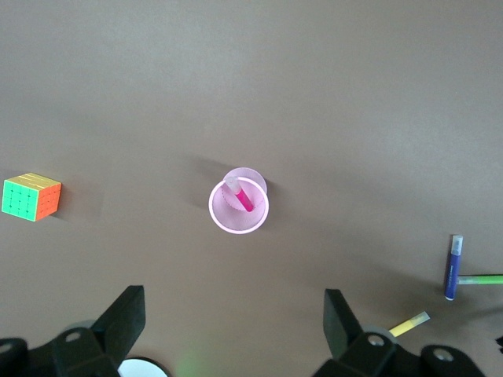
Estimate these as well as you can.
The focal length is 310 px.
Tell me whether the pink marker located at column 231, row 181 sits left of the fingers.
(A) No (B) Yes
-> (B)
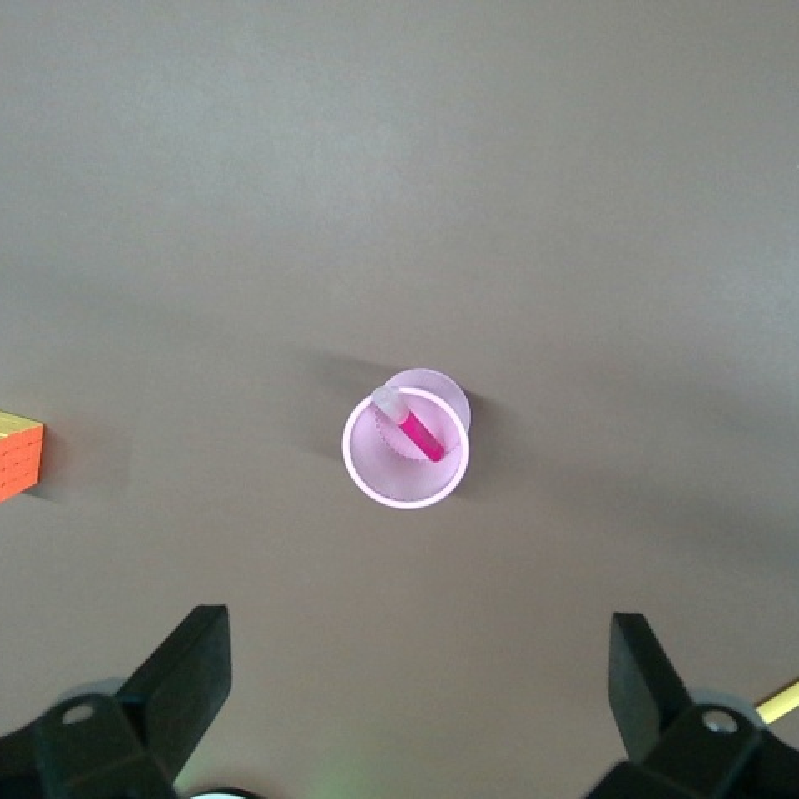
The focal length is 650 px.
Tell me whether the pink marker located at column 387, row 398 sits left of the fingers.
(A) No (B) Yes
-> (B)
